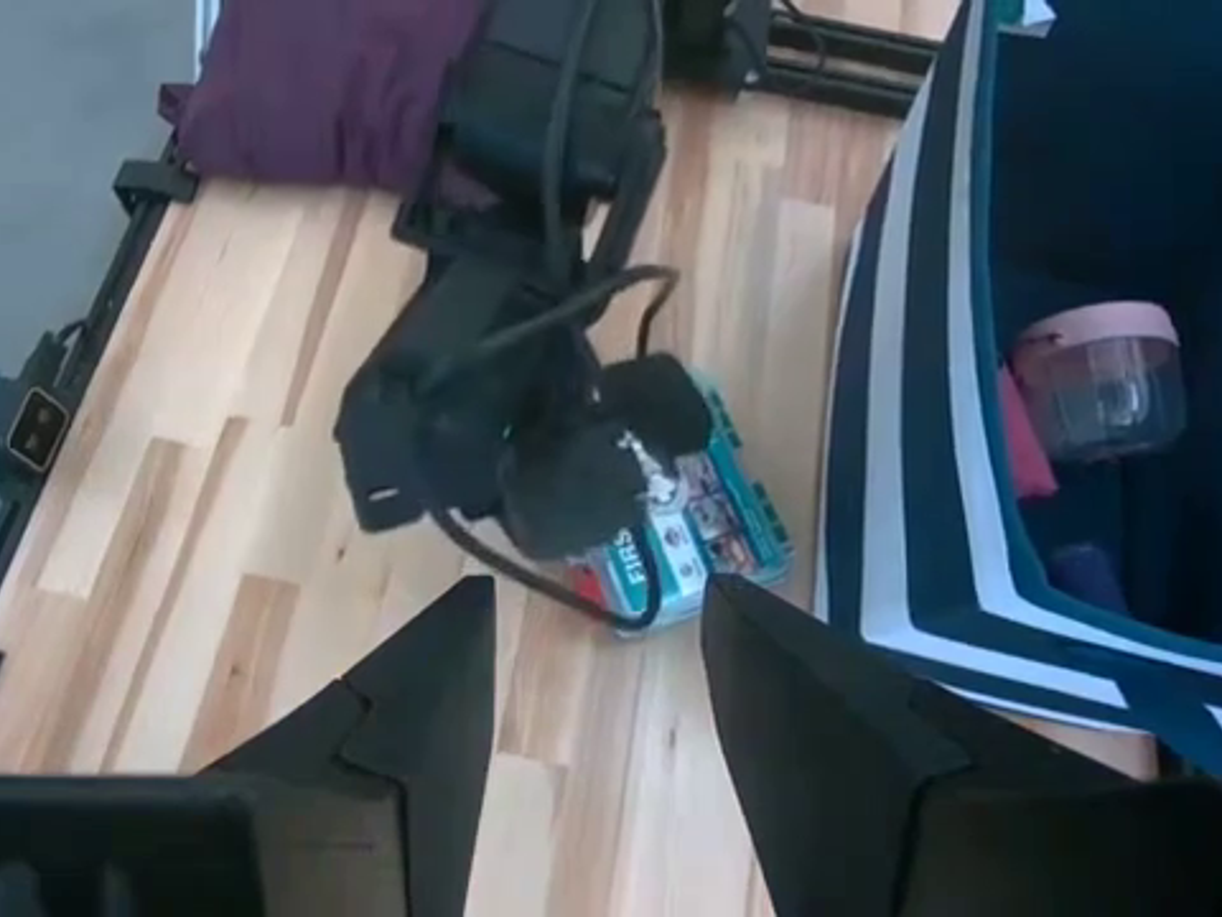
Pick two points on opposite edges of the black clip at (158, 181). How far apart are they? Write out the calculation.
True size ≈ 5.8 cm
Edges: (116, 191), (193, 173)
Size in pixels = √((193 − 116)² + (191 − 173)²) = 79 px
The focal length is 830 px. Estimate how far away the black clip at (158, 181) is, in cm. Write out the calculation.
Distance = focal length × true size / size in pixels = 830 × 5.8 / 79 = 60.9 cm
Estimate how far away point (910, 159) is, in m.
0.475
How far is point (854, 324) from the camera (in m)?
0.563
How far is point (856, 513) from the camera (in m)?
0.473
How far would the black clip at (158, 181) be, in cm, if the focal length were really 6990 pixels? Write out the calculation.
Distance = focal length × true size / size in pixels = 6990 × 5.8 / 79 = 513.2 cm
